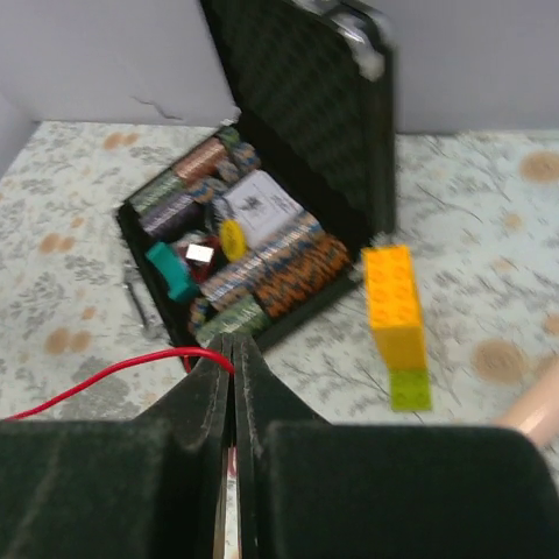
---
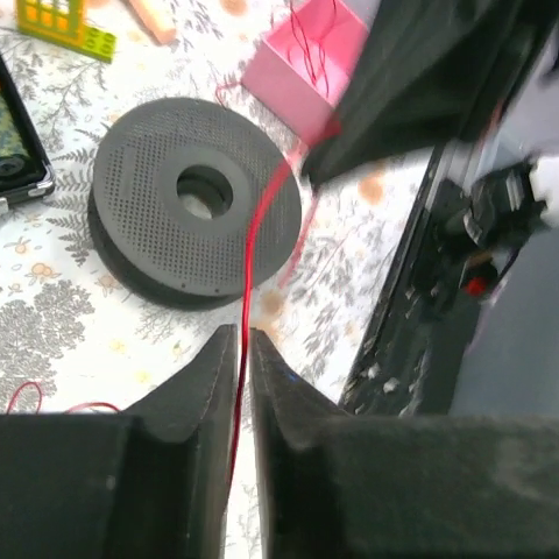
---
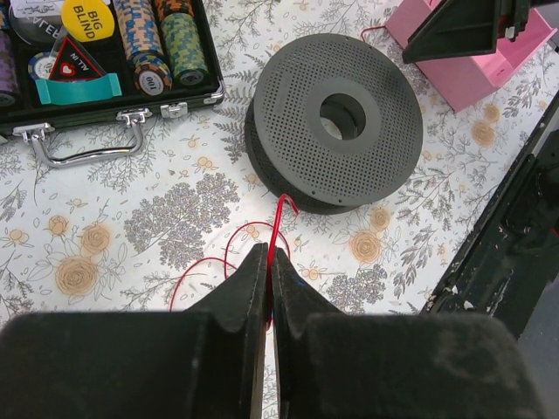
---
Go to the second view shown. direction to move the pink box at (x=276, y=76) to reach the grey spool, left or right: left
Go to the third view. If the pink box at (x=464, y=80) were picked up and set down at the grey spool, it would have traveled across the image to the left.
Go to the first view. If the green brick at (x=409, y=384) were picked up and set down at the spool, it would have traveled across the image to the left.
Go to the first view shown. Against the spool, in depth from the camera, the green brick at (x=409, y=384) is closer.
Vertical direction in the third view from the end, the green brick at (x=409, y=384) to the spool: up.
